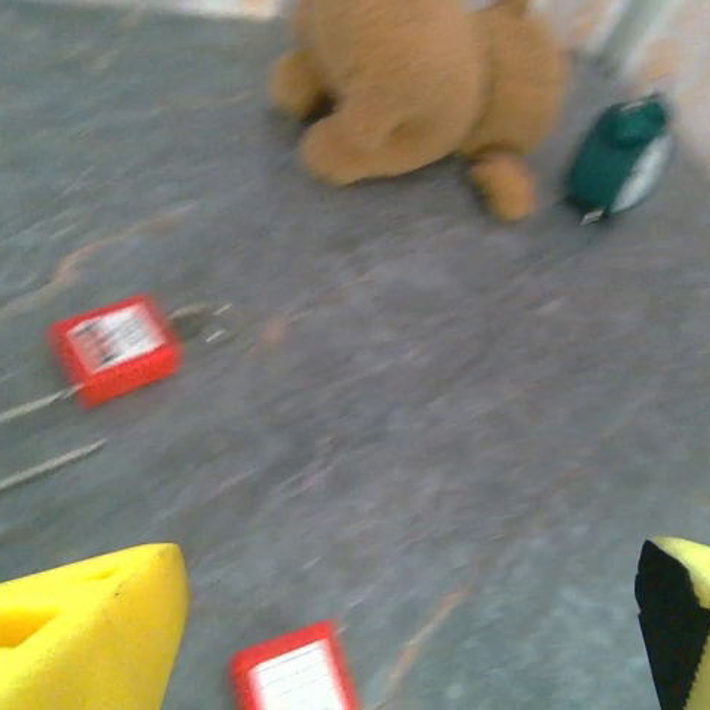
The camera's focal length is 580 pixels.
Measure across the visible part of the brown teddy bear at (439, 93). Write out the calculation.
Real span ≈ 22.8 cm
Edge pixels: (280, 59), (556, 119)
Span in the image = √((556 − 280)² + (119 − 59)²) = 282 px
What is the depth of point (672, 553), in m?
0.082
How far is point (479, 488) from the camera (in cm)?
31.1
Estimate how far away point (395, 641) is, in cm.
25.2
